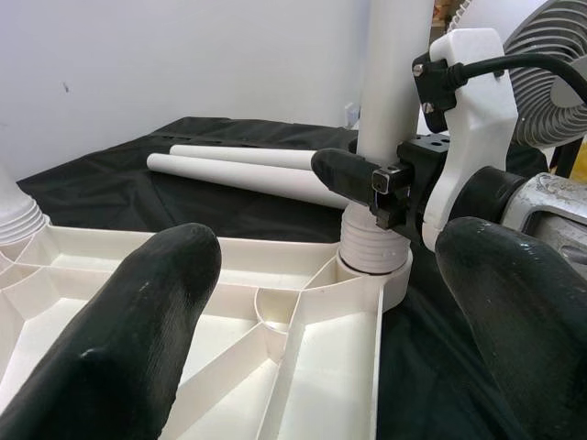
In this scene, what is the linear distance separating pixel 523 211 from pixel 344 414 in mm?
141

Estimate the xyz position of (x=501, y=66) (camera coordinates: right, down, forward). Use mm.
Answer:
(86, -68, 155)

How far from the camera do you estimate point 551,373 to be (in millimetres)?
62

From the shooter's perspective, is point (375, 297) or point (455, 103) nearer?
point (455, 103)

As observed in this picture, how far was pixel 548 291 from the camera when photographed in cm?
6.5

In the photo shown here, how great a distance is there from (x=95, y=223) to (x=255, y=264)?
0.216 m

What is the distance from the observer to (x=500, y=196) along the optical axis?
0.175 meters

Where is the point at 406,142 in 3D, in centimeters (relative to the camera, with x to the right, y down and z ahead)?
(6.6, -5.1, 22.5)

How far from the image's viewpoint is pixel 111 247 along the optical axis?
331 millimetres

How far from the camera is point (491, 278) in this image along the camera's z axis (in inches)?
3.08

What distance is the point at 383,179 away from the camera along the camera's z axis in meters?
0.210

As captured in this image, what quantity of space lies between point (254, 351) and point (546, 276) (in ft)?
0.666

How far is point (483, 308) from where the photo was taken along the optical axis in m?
0.082

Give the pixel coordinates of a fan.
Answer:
(543, 96)

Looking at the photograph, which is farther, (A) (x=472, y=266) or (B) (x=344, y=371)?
(B) (x=344, y=371)

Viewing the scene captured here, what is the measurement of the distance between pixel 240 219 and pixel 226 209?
31mm

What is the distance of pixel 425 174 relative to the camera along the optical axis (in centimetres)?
20.8

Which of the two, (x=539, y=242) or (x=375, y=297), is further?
(x=375, y=297)
